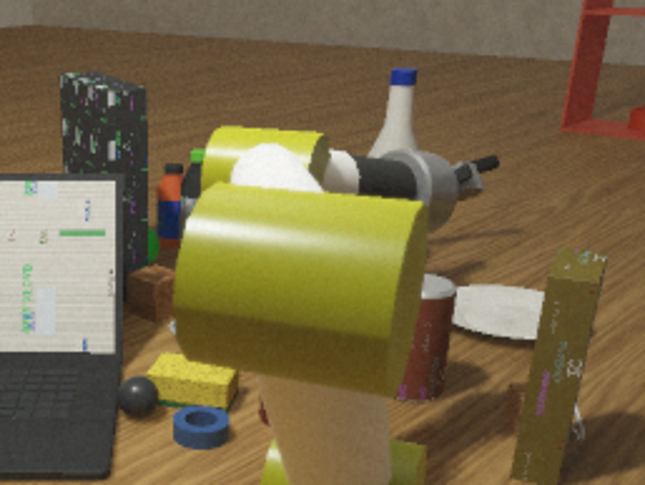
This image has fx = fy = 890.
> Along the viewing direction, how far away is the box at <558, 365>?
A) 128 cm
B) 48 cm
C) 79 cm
C
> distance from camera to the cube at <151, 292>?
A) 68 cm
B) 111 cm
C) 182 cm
B
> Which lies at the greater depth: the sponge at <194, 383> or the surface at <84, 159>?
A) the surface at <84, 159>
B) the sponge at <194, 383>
A
